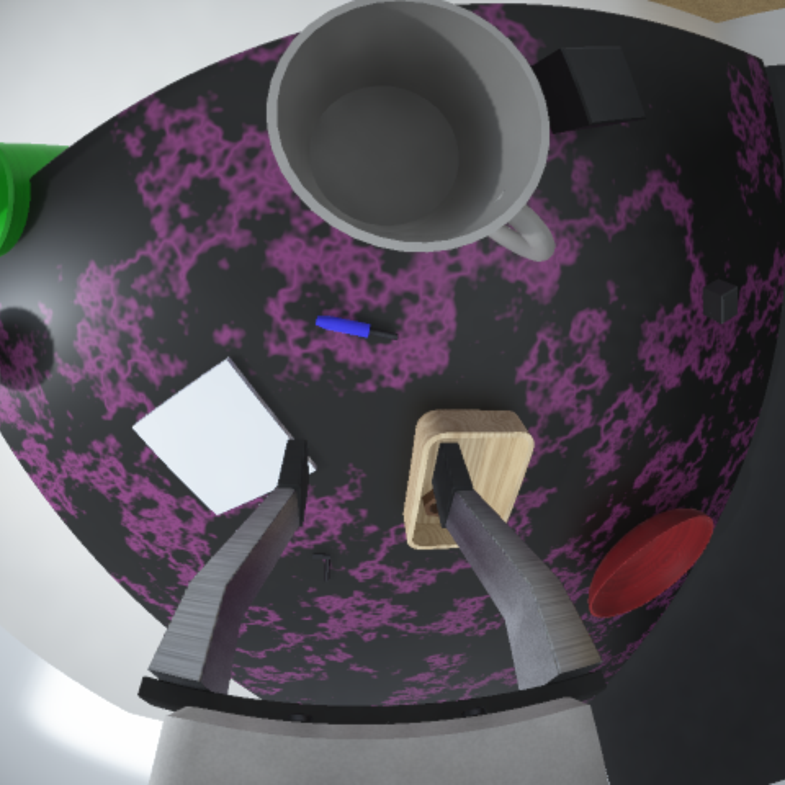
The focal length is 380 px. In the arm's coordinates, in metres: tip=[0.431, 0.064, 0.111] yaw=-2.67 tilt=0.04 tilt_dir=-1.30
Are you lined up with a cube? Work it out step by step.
Cube: at (720, 301)
Spot straight below the gripper: (363, 354)
Offset right in the picture ≈ 0.269 m
Offset up in the picture ≈ 0.069 m
Picture right, in the arm's axes = (cos(yaw), sin(yaw)) = (cos(-2.67), sin(-2.67)) = (-0.891, -0.454)
Picture up, in the arm's axes = (-sin(yaw), cos(yaw)) = (0.454, -0.891)
Move = offset right × picture right + offset up × picture up = 0.269 × (-0.891, -0.454) + 0.069 × (0.454, -0.891) = (-0.208, -0.184) m
New position = tip + move = (0.431, 0.064) + (-0.208, -0.184) = (0.223, -0.120) m
Length of the move = √((-0.208)² + (-0.184)²) = 0.278 m
Lined up (within 0.02 m)? 0.278 ≥ 0.02, so no
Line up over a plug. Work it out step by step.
Plug: at (352, 327)
Spot straight below the gripper: (363, 354)
Offset right in the picture ≈ -0.008 m
Offset up in the picture ≈ 0.020 m
Picture right, in the arm's axes = (cos(yaw), sin(yaw)) = (cos(-2.67), sin(-2.67)) = (-0.891, -0.454)
Picture up, in the arm's axes = (-sin(yaw), cos(yaw)) = (0.454, -0.891)
Move = offset right × picture right + offset up × picture up = -0.008 × (-0.891, -0.454) + 0.020 × (0.454, -0.891) = (0.016, -0.014) m
New position = tip + move = (0.431, 0.064) + (0.016, -0.014) = (0.447, 0.050) m
Length of the move = √(0.016² + (-0.014)²) = 0.021 m
Lined up before the move (within 0.02 m)? 0.021 ≥ 0.02, so no
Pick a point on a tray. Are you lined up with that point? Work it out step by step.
Tray: at (483, 460)
Spot straight below the gripper: (363, 354)
Offset right in the picture ≈ 0.093 m
Offset up in the picture ≈ -0.079 m
Picture right, in the arm's axes = (cos(yaw), sin(yaw)) = (cos(-2.67), sin(-2.67)) = (-0.891, -0.454)
Picture up, in the arm's axes = (-sin(yaw), cos(yaw)) = (0.454, -0.891)
Move = offset right × picture right + offset up × picture up = 0.093 × (-0.891, -0.454) + (-0.079) × (0.454, -0.891) = (-0.119, 0.028) m
New position = tip + move = (0.431, 0.064) + (-0.119, 0.028) = (0.312, 0.092) m
Length of the move = √((-0.119)² + 0.028²) = 0.122 m
Lined up (within 0.02 m)? 0.122 ≥ 0.02, so no
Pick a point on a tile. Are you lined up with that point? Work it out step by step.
Tile: at (219, 439)
Spot straight below the gripper: (363, 354)
Offset right in the picture ≈ -0.098 m
Offset up in the picture ≈ -0.062 m
Picture right, in the arm's axes = (cos(yaw), sin(yaw)) = (cos(-2.67), sin(-2.67)) = (-0.891, -0.454)
Picture up, in the arm's axes = (-sin(yaw), cos(yaw)) = (0.454, -0.891)
Move = offset right × picture right + offset up × picture up = -0.098 × (-0.891, -0.454) + (-0.062) × (0.454, -0.891) = (0.059, 0.100) m
New position = tip + move = (0.431, 0.064) + (0.059, 0.100) = (0.490, 0.164) m
Length of the move = √(0.059² + 0.100²) = 0.116 m
Lined up (within 0.02 m)? 0.116 ≥ 0.02, so no
